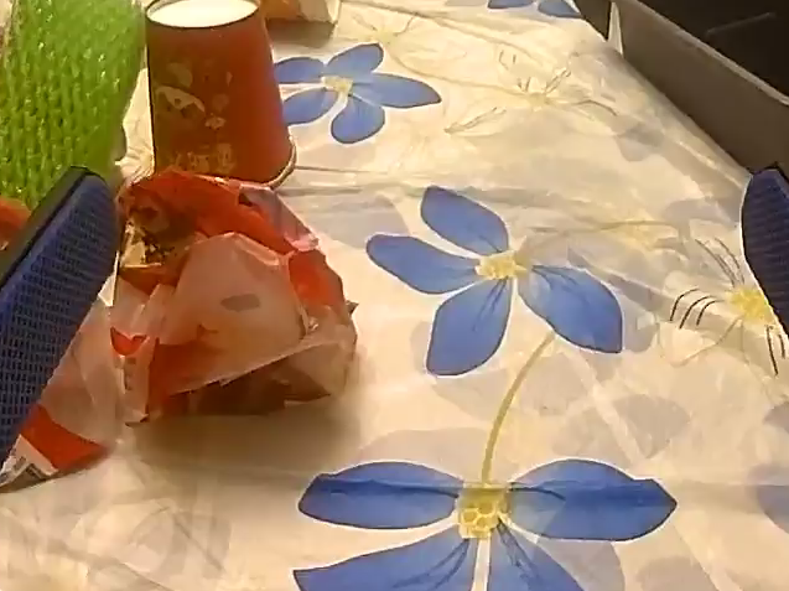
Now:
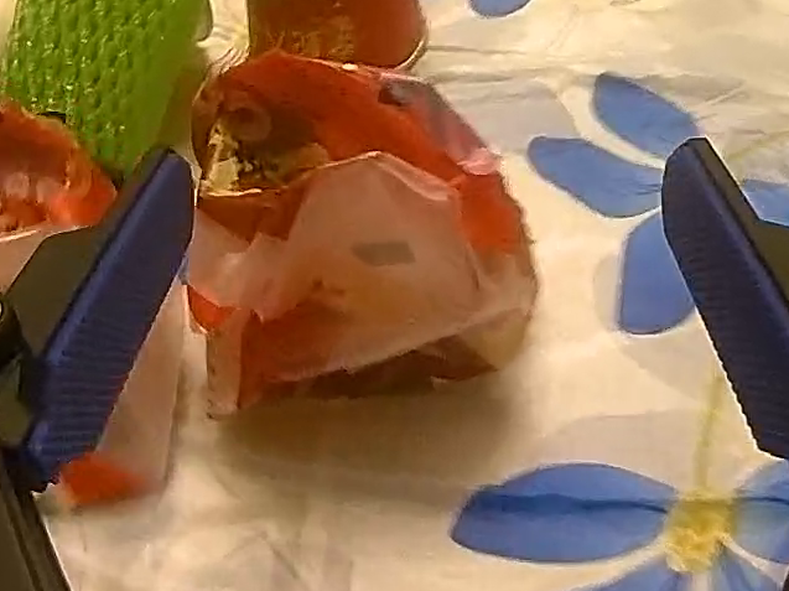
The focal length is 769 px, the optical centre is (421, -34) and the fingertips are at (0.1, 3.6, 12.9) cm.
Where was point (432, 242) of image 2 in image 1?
[272, 295]
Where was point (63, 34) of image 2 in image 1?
[14, 151]
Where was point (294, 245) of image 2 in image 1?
[181, 296]
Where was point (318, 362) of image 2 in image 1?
[200, 379]
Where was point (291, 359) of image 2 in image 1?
[182, 378]
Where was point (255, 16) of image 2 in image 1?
[158, 142]
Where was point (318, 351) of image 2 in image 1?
[201, 372]
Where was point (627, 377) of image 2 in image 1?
[432, 405]
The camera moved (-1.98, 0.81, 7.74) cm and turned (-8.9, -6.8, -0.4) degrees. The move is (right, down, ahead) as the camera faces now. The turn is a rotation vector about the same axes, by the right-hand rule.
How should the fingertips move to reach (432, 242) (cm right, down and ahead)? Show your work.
In image 1: (272, 295)
Lens distortion: too large to triangulate
Depth by eye ≈ 13.4 cm
Right of the camera ≈ 0.2 cm
Down from the camera ≈ 5.0 cm
Offset = (right, down, depth) - fingertips = (0.2, 5.0, 13.4) - (0.1, 3.6, 12.9) = (0.1, 1.4, 0.5) cm
Between the fingers? maybe
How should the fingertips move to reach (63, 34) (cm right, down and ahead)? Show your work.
In image 1: (14, 151)
Lens distortion: too large to triangulate
Depth by eye ≈ 21.2 cm
Right of the camera ≈ -10.7 cm
Down from the camera ≈ 2.0 cm
Offset = (right, down, depth) - fingertips = (-10.7, 2.0, 21.2) - (0.1, 3.6, 12.9) = (-10.8, -1.6, 8.3) cm
Between the fingers? no
